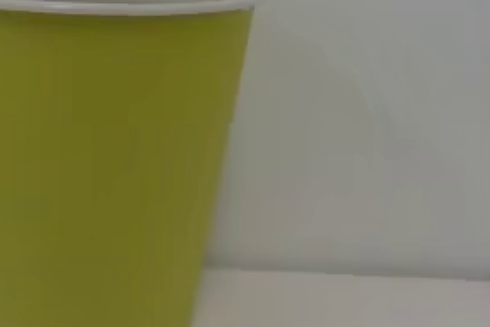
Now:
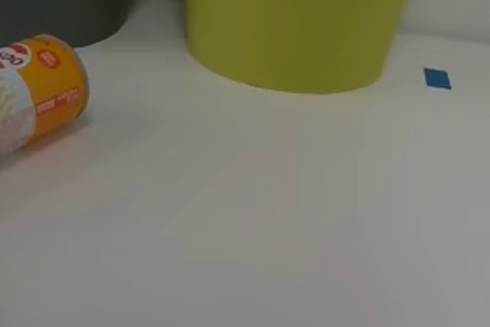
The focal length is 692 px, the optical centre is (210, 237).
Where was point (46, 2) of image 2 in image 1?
out of view
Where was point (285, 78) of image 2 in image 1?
out of view
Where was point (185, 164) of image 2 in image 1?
out of view
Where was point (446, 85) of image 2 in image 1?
out of view
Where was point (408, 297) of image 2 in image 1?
out of view
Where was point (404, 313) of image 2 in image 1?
out of view
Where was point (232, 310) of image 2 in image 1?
out of view
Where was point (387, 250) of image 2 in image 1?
out of view
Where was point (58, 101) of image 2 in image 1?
out of view
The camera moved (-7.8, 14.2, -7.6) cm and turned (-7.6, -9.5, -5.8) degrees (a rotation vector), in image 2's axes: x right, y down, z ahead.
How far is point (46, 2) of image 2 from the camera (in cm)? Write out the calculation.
Match in image 1: out of view, so can't triangulate
Estimated depth ≈ 49.0 cm
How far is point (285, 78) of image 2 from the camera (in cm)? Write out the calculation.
Match in image 1: out of view, so can't triangulate
Estimated depth ≈ 48.4 cm
